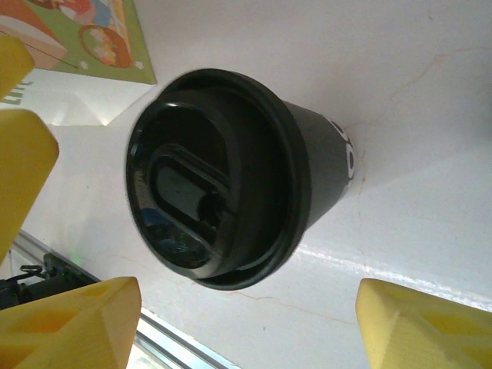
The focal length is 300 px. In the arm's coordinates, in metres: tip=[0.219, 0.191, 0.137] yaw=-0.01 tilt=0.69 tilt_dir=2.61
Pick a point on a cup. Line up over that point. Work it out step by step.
Cup: at (224, 177)
Going straight down, the gripper lands at: (274, 274)
Gap right in the image ≈ -0.011 m
Gap up in the image ≈ 0.035 m
Image right, in the arm's axes = (cos(yaw), sin(yaw)) = (cos(-0.01), sin(-0.01)) = (1.000, -0.010)
Image up, in the arm's axes = (-sin(yaw), cos(yaw)) = (0.010, 1.000)
Move = gap right × image right + gap up × image up = -0.011 × (1.000, -0.010) + 0.035 × (0.010, 1.000) = (-0.011, 0.035) m
Goal = tip + move = (0.219, 0.191) + (-0.011, 0.035) = (0.208, 0.226) m
Distance to move = √((-0.011)² + 0.035²) = 0.037 m
Lined up to begin with (within 0.02 m)? 0.037 ≥ 0.02, so no
